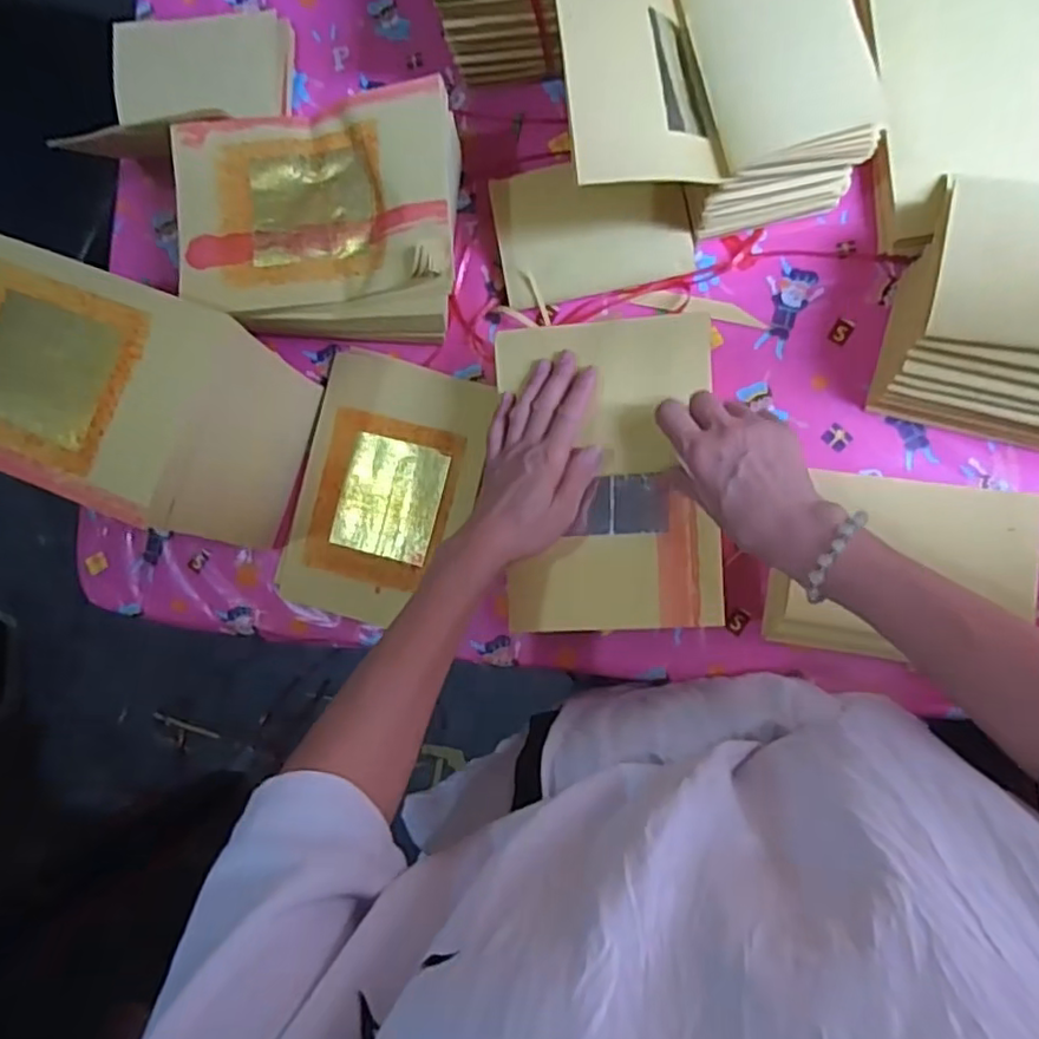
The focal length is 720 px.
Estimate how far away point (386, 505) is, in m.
0.64
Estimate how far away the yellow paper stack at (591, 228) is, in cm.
61.6
